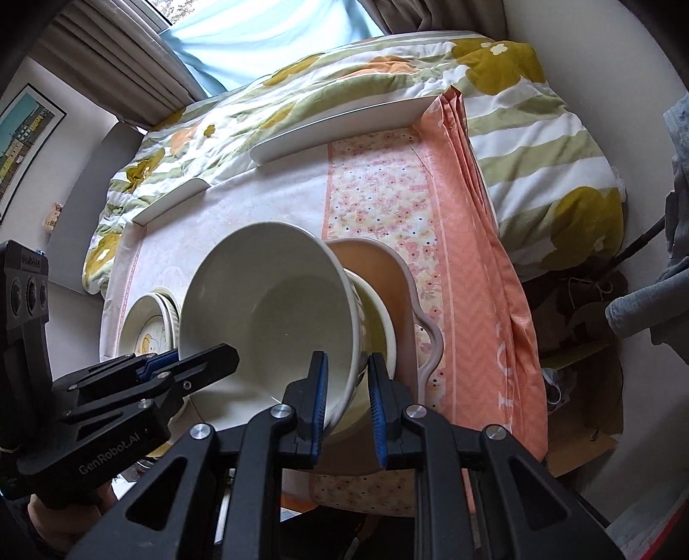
<question>From where this photo was taken, how far away is the spot at (x=312, y=281)? Report lengths in centimeters.</question>
<answer>14.9 centimeters or so.</answer>
<question>What's the distance between the spot at (x=454, y=333) and the spot at (x=162, y=359)? Report lengths in centimeters.</question>
<answer>19.7 centimeters</answer>
<question>please estimate depth for the spot at (x=454, y=333)
Report lengths in centimeters.</question>
<answer>Roughly 17.6 centimeters.</answer>
